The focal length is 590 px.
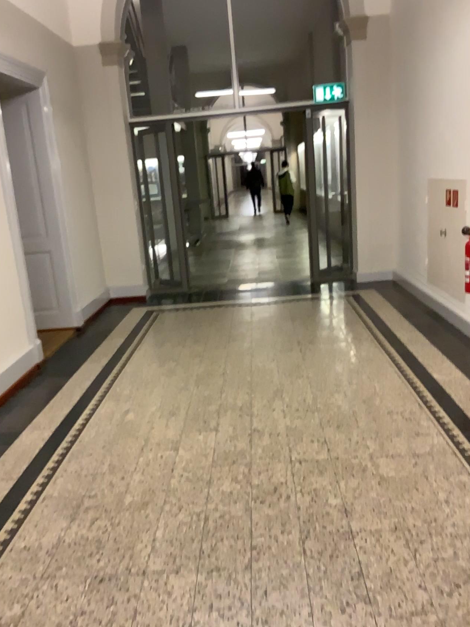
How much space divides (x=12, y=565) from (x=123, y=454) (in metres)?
0.94

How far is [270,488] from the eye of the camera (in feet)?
9.10

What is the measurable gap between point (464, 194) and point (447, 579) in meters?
3.53

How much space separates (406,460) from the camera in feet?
9.54

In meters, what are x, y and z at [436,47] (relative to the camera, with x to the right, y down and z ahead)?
(1.65, -2.18, 4.88)

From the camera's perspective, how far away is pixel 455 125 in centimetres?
474

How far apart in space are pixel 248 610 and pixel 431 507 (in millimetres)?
932

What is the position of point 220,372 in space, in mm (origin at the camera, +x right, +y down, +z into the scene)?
(-111, 442, 4513)

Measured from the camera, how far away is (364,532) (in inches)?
93.3

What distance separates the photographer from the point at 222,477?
2.92 m

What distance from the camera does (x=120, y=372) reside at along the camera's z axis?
461 cm

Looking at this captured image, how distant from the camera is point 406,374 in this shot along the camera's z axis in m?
4.14

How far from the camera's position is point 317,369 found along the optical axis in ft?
14.4

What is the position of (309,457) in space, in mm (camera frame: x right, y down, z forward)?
(374, 729, 3020)

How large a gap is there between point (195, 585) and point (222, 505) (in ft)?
1.79

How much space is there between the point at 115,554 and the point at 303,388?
6.42 feet

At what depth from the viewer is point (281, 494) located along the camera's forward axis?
2718mm
